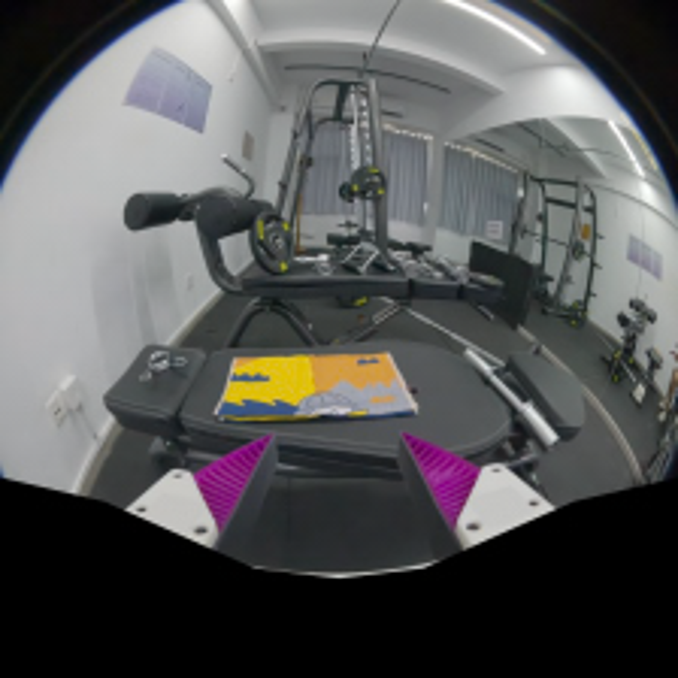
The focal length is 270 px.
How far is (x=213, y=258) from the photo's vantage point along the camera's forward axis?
3.293 feet

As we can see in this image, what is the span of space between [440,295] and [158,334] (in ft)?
4.984

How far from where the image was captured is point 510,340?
6.722ft

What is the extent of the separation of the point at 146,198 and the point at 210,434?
78.7cm

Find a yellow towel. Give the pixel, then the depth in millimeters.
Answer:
[313, 382], 517 millimeters

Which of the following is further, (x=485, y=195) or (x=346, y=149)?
(x=485, y=195)

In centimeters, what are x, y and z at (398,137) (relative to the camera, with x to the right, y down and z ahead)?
(107.7, -368.3, 373.2)

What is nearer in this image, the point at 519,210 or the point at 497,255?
the point at 497,255

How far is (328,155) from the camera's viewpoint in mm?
3845

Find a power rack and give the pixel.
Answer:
[358, 167]

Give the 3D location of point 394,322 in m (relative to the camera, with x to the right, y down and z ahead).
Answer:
(0.457, -0.130, 2.148)

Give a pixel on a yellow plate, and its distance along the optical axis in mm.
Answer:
(267, 234), 919 mm

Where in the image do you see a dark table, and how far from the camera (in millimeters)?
(183, 410), 427 millimeters

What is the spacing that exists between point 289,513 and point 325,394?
0.539 m

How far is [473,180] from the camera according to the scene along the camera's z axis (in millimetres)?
4109

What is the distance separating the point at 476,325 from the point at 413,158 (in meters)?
3.627

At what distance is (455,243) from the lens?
4797 mm

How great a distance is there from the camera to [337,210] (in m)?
4.373

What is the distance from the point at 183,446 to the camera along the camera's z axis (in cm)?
52.6

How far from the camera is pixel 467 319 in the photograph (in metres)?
2.393

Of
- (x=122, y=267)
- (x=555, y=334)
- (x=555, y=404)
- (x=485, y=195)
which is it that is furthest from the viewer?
(x=485, y=195)
